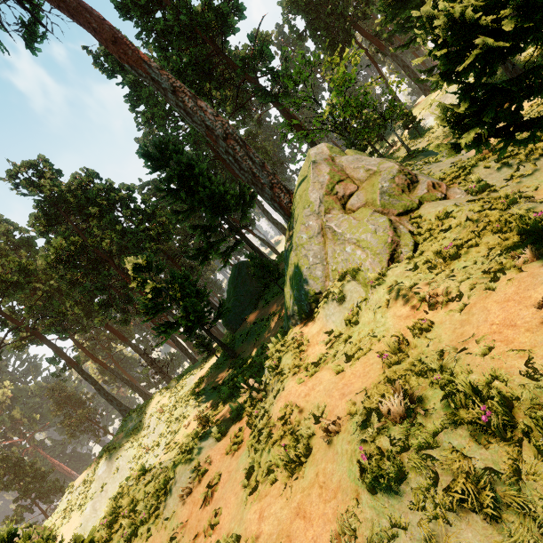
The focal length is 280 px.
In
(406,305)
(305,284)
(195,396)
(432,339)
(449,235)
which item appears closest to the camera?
(432,339)

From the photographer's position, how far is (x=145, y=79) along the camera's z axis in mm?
15099

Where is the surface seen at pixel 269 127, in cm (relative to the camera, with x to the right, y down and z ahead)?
(-40, -3742, 7347)

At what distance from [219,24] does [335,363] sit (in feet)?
81.9

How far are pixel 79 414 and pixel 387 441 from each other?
7318 centimetres

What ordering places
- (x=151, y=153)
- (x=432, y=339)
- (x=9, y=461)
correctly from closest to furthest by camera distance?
(x=432, y=339), (x=151, y=153), (x=9, y=461)

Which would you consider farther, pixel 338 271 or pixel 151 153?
pixel 151 153

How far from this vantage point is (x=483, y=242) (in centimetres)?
615

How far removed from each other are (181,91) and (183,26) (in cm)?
960

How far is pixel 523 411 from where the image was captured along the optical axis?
3.08 meters

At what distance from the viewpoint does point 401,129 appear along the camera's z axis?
121 ft

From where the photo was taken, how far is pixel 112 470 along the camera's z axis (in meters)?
25.7

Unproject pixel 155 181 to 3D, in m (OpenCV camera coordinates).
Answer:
(-22.53, -17.43, 55.23)

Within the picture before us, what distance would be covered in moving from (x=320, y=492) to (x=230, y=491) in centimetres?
373

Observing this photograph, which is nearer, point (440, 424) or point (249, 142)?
point (440, 424)

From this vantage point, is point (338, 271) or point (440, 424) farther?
point (338, 271)

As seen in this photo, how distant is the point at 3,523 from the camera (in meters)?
46.7

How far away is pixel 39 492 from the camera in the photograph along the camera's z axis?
2025 inches

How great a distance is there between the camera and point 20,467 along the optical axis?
50053 millimetres

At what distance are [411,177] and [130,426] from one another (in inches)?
1321

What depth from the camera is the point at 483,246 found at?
19.6 feet

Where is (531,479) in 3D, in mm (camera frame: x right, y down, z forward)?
(2477, 1976, 2697)

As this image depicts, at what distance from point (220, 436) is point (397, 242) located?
871 cm
